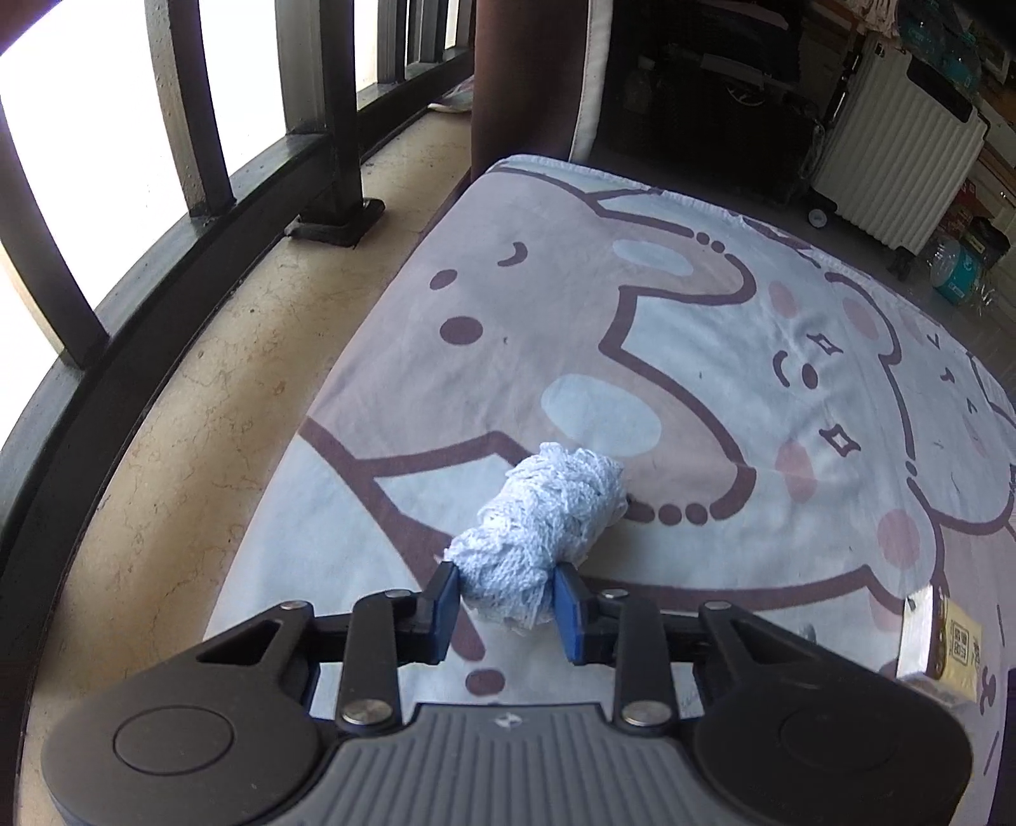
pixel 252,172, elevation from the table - 6 cm
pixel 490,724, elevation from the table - 13 cm
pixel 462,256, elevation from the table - 0 cm
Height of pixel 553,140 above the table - 2 cm
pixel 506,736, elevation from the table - 13 cm
